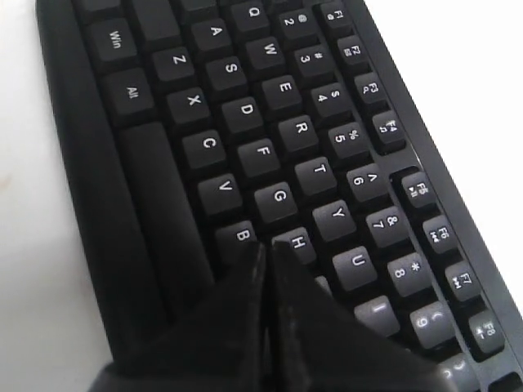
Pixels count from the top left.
Operator: Find the gripper displacement, left-right and up-down in the camera view, that aligns it with the keyboard located at x=245, y=107. Reply in plain English.
Robot: Lining up the fingers on the keyboard located at x=245, y=107 means moving them 0.3 inches to the left and 1.8 inches up.
Operator: find the forward offset of the keyboard located at x=245, y=107 from the fingertips along the approach axis
Reply in plain English.
Robot: The along-axis distance from the fingertips to the keyboard located at x=245, y=107 works out to 2.3 inches.
